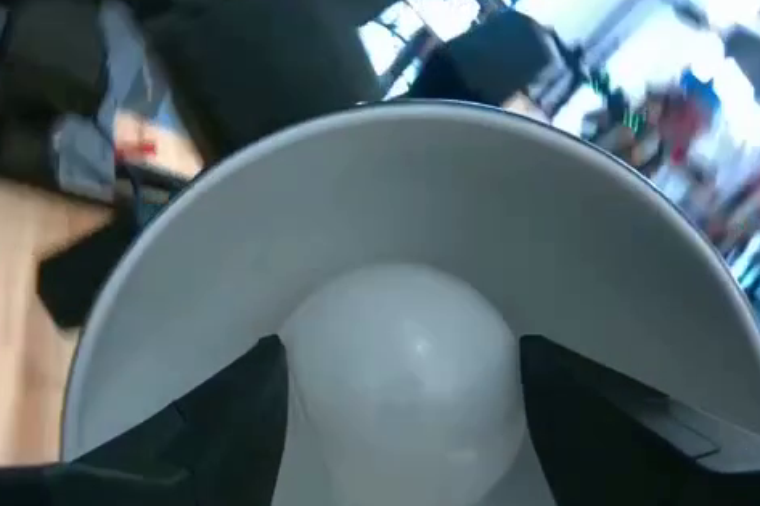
**Question:** Do you know how far the fingertips are from the lightbulb at (405, 371) (metres)?
**Answer:** Approximately 0.005m.

